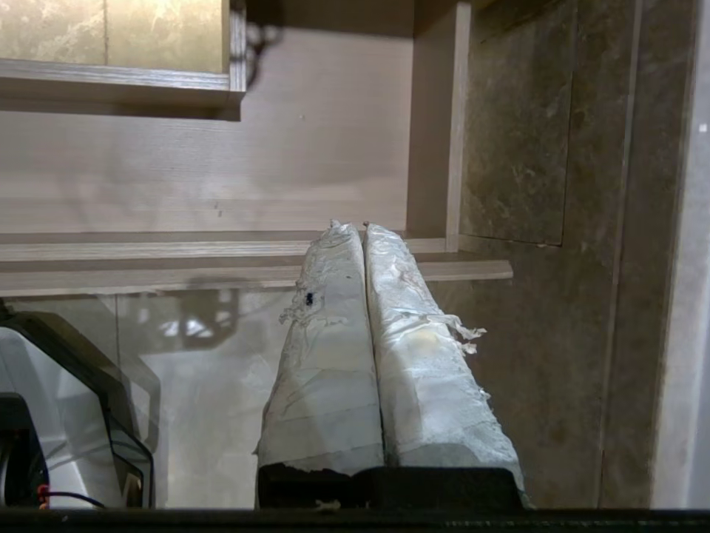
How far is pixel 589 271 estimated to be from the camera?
54.9 centimetres

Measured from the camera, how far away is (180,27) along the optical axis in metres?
0.808

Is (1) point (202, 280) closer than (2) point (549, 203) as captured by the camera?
Yes

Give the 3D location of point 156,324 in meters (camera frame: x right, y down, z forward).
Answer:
(-0.365, 0.107, 0.847)

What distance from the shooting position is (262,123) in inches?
24.57

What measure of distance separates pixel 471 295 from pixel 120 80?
0.580 metres

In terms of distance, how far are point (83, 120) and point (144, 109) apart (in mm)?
73

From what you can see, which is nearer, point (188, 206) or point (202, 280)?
point (202, 280)

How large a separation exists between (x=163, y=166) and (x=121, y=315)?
0.365m

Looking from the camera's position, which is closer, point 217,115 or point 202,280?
point 202,280

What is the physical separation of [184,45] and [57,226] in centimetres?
42.7

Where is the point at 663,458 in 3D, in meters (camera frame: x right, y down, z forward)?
(0.299, 0.187, 0.480)

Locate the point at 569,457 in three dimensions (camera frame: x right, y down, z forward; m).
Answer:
(0.252, 0.225, 0.575)

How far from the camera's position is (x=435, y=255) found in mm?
609

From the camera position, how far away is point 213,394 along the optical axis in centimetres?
90.0

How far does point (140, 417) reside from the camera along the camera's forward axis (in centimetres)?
86.1

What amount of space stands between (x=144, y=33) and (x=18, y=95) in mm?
354

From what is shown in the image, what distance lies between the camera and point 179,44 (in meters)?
0.810

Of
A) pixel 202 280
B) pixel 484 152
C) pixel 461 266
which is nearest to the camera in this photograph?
pixel 202 280

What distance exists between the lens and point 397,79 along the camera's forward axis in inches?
26.52

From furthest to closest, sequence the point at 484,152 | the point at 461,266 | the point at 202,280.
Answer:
the point at 484,152
the point at 461,266
the point at 202,280

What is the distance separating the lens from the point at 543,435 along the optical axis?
0.618 meters

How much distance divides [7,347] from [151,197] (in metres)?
0.260
